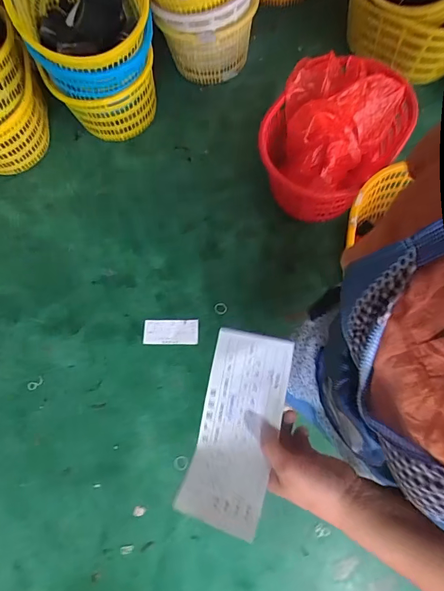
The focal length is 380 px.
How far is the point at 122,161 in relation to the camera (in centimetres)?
174.0

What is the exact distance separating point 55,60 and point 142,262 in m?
0.761

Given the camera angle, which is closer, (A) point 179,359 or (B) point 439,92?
(A) point 179,359

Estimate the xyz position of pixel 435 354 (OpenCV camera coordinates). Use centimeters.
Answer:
(14.8, 4.1, 26.7)

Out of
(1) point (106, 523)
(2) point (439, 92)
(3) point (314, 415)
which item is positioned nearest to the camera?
(3) point (314, 415)

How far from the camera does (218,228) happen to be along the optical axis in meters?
1.576

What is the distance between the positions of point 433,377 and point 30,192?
6.356ft

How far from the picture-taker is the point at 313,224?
5.237 feet

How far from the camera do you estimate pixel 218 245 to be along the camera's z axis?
61.56 inches

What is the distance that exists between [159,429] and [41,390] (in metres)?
0.478

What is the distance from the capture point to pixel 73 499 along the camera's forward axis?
1320 mm

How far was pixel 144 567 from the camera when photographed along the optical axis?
4.031ft

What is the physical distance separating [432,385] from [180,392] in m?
1.210

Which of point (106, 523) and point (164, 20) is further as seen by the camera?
point (164, 20)

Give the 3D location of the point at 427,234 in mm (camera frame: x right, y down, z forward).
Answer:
(148, -44, 277)

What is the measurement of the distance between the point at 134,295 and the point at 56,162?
82.7 centimetres

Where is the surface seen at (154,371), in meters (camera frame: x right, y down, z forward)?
(-0.255, 0.285, 1.445)

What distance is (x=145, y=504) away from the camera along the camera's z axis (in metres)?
1.305

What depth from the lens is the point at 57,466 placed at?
4.433ft

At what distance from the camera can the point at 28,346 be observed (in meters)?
1.514

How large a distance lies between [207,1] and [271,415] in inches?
65.87

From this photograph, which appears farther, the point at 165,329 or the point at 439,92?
the point at 439,92

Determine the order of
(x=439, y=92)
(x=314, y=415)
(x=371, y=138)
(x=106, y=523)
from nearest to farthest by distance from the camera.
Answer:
(x=314, y=415)
(x=106, y=523)
(x=371, y=138)
(x=439, y=92)
